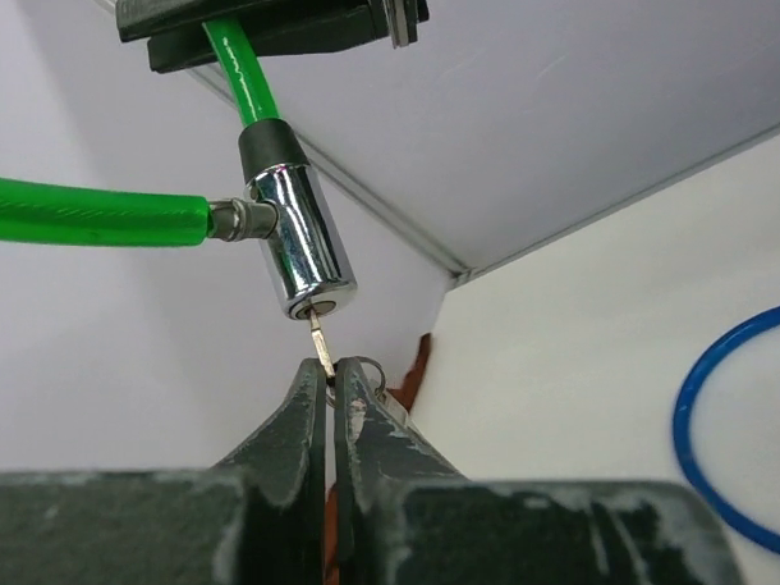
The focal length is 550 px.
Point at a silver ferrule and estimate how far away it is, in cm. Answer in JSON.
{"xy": [312, 277], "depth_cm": 14.3}
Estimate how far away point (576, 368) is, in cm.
55.4
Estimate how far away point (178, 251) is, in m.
0.75
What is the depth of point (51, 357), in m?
0.64
